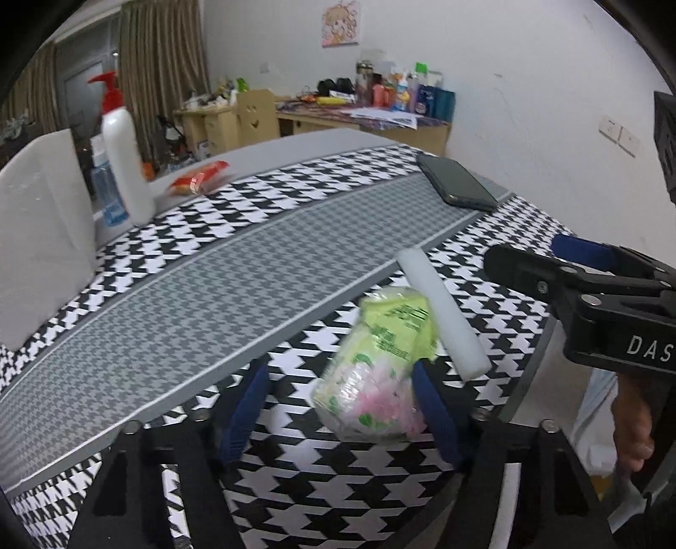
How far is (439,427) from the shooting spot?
0.261 feet

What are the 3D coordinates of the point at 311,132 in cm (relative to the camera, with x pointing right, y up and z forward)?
(-6.2, 35.0, 48.5)

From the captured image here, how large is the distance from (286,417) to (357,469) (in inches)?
1.69

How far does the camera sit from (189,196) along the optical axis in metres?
0.28

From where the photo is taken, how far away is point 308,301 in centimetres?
16.7

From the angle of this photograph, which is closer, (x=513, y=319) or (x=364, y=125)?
(x=513, y=319)

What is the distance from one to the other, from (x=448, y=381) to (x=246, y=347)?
11.6 centimetres

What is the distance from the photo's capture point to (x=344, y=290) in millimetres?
174

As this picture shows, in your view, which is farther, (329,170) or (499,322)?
(329,170)

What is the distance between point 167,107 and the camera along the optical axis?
2.10 metres

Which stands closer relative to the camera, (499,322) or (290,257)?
(499,322)

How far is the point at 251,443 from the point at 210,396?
34 millimetres

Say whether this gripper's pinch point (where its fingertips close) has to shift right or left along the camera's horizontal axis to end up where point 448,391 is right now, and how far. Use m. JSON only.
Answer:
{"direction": "right", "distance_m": 0.040}

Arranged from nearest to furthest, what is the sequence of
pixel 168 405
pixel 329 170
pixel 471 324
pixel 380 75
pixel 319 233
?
pixel 168 405
pixel 471 324
pixel 319 233
pixel 329 170
pixel 380 75

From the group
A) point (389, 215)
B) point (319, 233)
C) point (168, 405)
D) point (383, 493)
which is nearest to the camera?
point (383, 493)

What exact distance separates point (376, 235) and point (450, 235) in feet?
0.24

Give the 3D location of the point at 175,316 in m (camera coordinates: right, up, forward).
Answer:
(-0.113, -0.015, 0.153)

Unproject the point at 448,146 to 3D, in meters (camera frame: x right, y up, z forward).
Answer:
(0.476, 0.651, 0.942)

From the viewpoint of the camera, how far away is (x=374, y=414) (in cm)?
9.6

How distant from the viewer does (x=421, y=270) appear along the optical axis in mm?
177

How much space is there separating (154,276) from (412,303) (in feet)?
0.66

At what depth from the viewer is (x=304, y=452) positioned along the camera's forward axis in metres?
0.10

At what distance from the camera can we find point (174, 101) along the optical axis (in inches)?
83.25

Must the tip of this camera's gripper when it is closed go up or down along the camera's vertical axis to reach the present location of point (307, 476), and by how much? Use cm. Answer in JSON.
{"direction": "down", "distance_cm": 4.8}

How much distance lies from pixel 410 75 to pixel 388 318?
3.971ft

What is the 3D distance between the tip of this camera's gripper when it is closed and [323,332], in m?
0.03

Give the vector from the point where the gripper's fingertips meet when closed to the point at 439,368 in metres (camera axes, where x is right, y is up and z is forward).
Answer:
(0.056, -0.007, 0.006)
